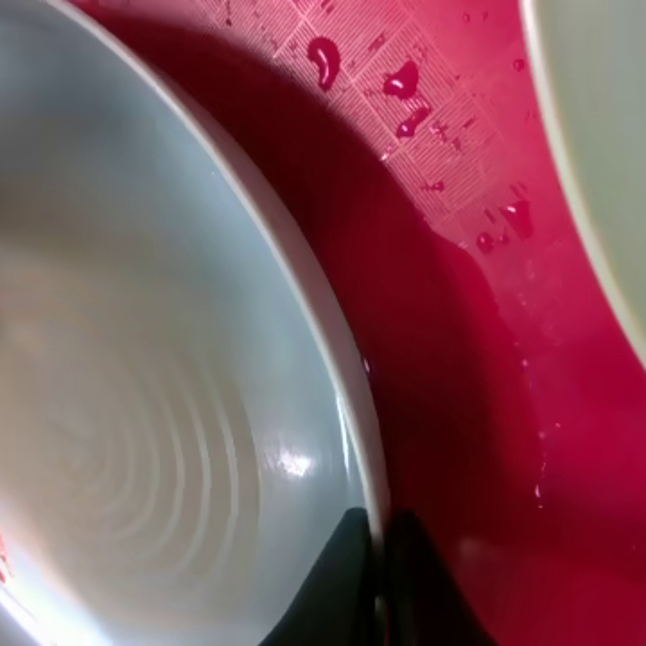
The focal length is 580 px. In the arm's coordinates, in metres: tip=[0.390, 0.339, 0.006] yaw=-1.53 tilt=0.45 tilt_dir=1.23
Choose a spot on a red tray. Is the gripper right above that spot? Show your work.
Red tray: at (607, 548)
Where the gripper would land: (402, 503)
Error right in the picture ≈ 0.034 m
Error up in the picture ≈ 0.000 m
Picture right, in the arm's axes = (cos(yaw), sin(yaw)) = (cos(-1.53), sin(-1.53)) = (0.041, -0.999)
Picture up, in the arm's axes = (-sin(yaw), cos(yaw)) = (0.999, 0.041)
Move = error right × picture right + error up × picture up = 0.034 × (0.041, -0.999) + 0.000 × (0.999, 0.041) = (0.001, -0.034) m
Target = tip + move = (0.390, 0.339) + (0.001, -0.034) = (0.391, 0.305) m
Length of the move = √(0.001² + (-0.034)²) = 0.034 m
Lined up (within 0.02 m)? 0.034 ≥ 0.02, so no
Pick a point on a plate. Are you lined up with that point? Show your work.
Plate: at (92, 478)
Where the gripper would land: (402, 503)
Error right in the picture ≈ -0.075 m
Error up in the picture ≈ -0.011 m (measured parallel to the ground, though from here the point appears above the landing spot)
Picture right, in the arm's axes = (cos(yaw), sin(yaw)) = (cos(-1.53), sin(-1.53)) = (0.041, -0.999)
Picture up, in the arm's axes = (-sin(yaw), cos(yaw)) = (0.999, 0.041)
Move = error right × picture right + error up × picture up = -0.075 × (0.041, -0.999) + (-0.011) × (0.999, 0.041) = (-0.014, 0.074) m
Target = tip + move = (0.390, 0.339) + (-0.014, 0.074) = (0.376, 0.413) m
Length of the move = √((-0.014)² + 0.074²) = 0.075 m
Lined up (within 0.02 m)? 0.075 ≥ 0.02, so no
